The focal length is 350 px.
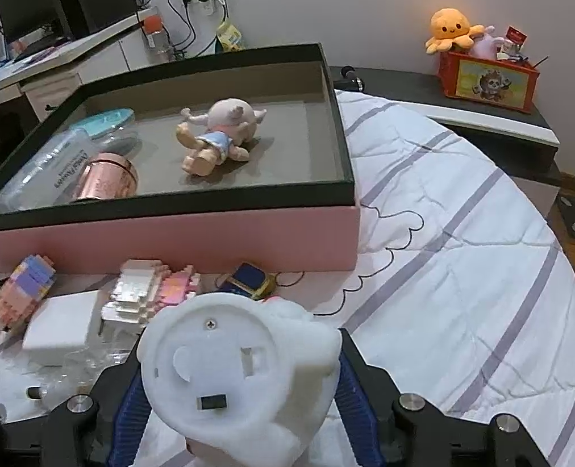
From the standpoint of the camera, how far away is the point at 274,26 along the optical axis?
3.821ft

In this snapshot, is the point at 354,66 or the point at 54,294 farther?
the point at 354,66

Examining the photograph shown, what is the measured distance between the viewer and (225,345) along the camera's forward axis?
0.084 m

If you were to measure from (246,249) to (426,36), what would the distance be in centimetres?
124.7

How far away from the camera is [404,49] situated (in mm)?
1112

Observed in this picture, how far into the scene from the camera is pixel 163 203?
16.4cm

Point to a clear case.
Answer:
(51, 178)

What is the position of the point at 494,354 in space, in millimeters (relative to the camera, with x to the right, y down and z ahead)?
(105, 57, 145)

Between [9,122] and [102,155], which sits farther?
[9,122]

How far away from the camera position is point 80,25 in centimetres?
92.7

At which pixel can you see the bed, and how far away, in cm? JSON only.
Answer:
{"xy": [477, 257], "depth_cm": 18.7}

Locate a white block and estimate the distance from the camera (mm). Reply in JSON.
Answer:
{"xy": [62, 328], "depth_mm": 156}

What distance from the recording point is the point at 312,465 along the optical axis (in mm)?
122

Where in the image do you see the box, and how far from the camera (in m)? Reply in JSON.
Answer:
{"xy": [193, 234], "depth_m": 0.176}

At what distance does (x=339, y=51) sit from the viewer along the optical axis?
3.884 feet

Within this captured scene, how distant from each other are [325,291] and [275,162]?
12.1 centimetres

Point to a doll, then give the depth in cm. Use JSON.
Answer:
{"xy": [219, 135], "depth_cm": 25.0}

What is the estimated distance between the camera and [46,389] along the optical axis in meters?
0.139

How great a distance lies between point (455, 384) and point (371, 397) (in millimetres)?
85

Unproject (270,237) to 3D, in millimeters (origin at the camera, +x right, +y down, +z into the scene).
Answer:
(-8, 2, 176)

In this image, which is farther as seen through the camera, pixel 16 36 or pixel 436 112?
pixel 16 36

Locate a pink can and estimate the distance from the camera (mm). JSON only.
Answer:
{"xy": [108, 180], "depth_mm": 208}

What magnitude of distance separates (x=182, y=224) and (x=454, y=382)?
0.154m
